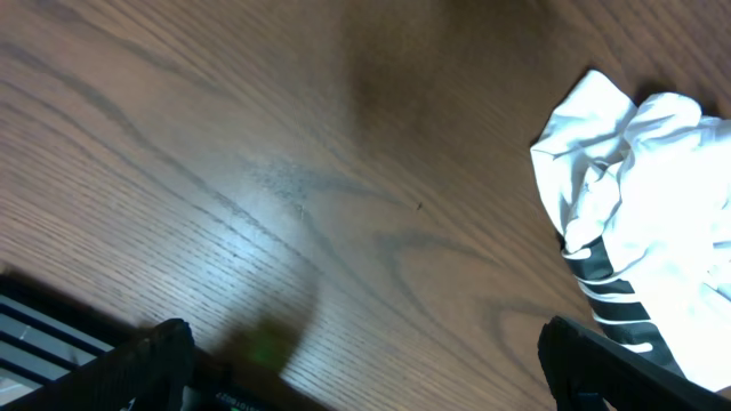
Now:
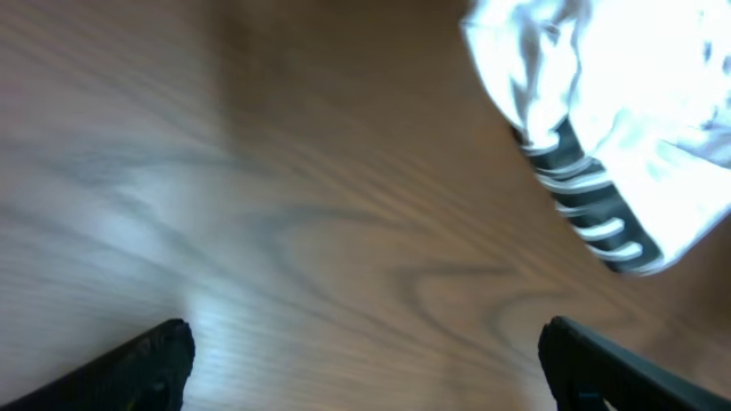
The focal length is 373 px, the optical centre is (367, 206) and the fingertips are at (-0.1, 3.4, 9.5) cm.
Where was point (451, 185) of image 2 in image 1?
[543, 236]
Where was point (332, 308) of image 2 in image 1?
[428, 322]
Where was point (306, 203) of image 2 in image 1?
[424, 232]
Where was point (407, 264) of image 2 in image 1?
[495, 297]
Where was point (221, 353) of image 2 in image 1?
[334, 338]
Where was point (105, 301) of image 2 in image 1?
[267, 279]
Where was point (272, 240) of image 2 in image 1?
[392, 255]
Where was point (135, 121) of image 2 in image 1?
[307, 149]
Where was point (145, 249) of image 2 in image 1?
[301, 246]
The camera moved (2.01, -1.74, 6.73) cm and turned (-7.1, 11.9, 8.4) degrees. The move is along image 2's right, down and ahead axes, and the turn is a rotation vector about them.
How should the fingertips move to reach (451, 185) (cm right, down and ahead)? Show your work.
Same point in image 1: (543, 236)
Lens distortion: small
Without the rotation = (543, 236) rotated by (7.1, -11.9, -8.4) degrees = (455, 170)
Disparity in y = 170 − 185 = -15 px
Pixels from centre = 170 − 206 = -36 px
Depth = (focal length × move down − pixels from centre × move ahead) ÷ disparity = (373 × (-1.74) − (-36) × 6.73) ÷ (-15) = (-649.02 − (-242.28)) ÷ (-15) = -406.74 ÷ (-15) = 27.1 cm
Right of the camera = (x − centre x) × depth ÷ focal length = (451 − 367) × 27.1 ÷ 373 = 6.1 cm
Down from the camera = (y − centre y) × depth ÷ focal length = (185 − 206) × 27.1 ÷ 373 = -1.5 cm
From the fingertips = (right, down, depth) − fingertips = (6.1, -1.5, 27.1) − (-0.1, 3.4, 9.5) = (6.2, -4.9, 17.6) cm
Would the fingertips close on that exact spot? no
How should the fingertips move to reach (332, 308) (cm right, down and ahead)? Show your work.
Same point in image 1: (428, 322)
Lens distortion: small
Without the rotation = (428, 322) rotated by (7.1, -11.9, -8.4) degrees = (362, 267)
Disparity in y = 267 − 308 = -41 px
Pixels from centre = 267 − 206 = 61 px
Depth = (focal length × move down − pixels from centre × move ahead) ÷ disparity = (373 × (-1.74) − 61 × 6.73) ÷ (-41) = (-649.02 − 410.53) ÷ (-41) = -1059.55 ÷ (-41) = 25.8 cm
Right of the camera = (x − centre x) × depth ÷ focal length = (332 − 367) × 25.8 ÷ 373 = -2.4 cm
Down from the camera = (y − centre y) × depth ÷ focal length = (308 − 206) × 25.8 ÷ 373 = 7.1 cm
From the fingertips = (right, down, depth) − fingertips = (-2.4, 7.1, 25.8) − (-0.1, 3.4, 9.5) = (-2.3, 3.7, 16.3) cm
Would the fingertips close on that exact spot? no
